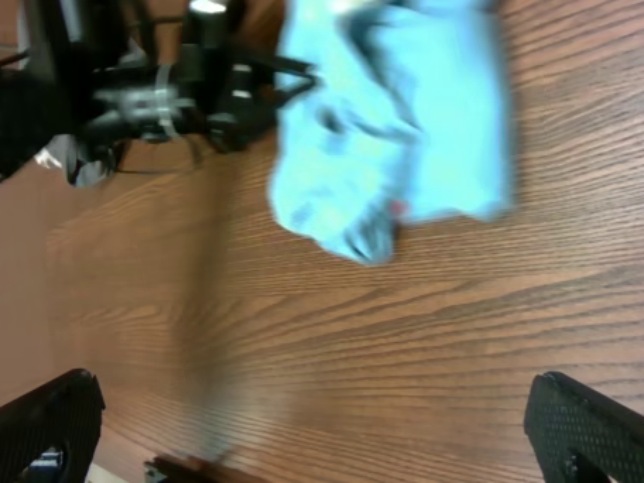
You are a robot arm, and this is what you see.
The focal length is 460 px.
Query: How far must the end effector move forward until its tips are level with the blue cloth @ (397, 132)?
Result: roughly 22.1 centimetres
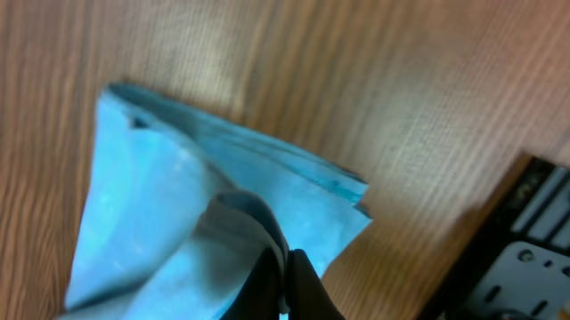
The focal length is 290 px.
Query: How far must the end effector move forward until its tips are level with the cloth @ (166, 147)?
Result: roughly 9.9 centimetres
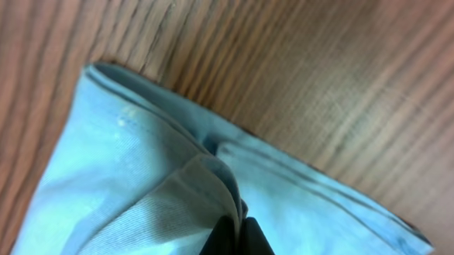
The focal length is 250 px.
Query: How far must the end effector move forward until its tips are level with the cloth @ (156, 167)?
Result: roughly 3.4 centimetres
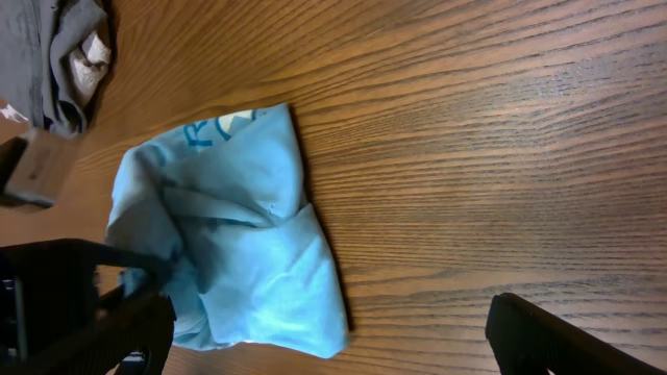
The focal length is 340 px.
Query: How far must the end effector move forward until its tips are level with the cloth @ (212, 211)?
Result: roughly 17.3 centimetres
